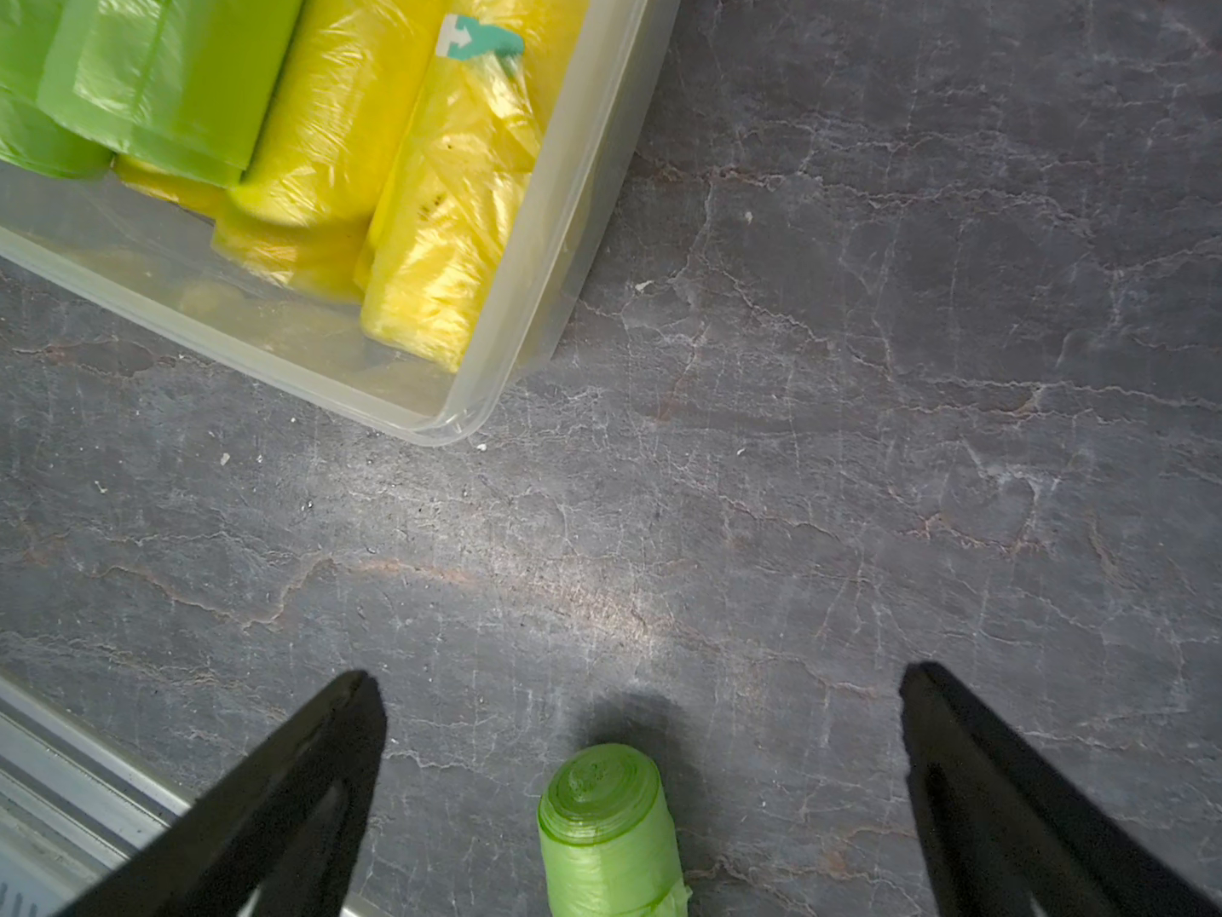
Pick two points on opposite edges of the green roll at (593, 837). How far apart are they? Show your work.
Actual size ≈ 4.9 cm
Opposite edges: (541, 845), (673, 826)
Size in pixels = sqrt((673 - 541)^2 + (845 - 826)^2) = 133 px
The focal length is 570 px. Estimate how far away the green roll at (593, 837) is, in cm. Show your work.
Distance = focal length * actual size / size in pixels = 570 * 4.9 / 133 = 21.0 cm
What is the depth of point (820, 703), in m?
0.232
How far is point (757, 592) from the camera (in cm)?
23.3
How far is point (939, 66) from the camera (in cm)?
20.7
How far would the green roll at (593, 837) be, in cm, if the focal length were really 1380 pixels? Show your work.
Distance = focal length * actual size / size in pixels = 1380 * 4.9 / 133 = 50.8 cm
